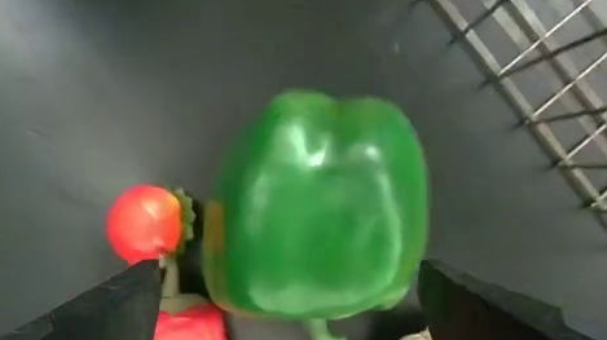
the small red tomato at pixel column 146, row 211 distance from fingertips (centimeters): 7.8
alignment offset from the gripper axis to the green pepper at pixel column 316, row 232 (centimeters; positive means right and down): (0.5, -0.8)
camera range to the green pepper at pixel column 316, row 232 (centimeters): 12.0
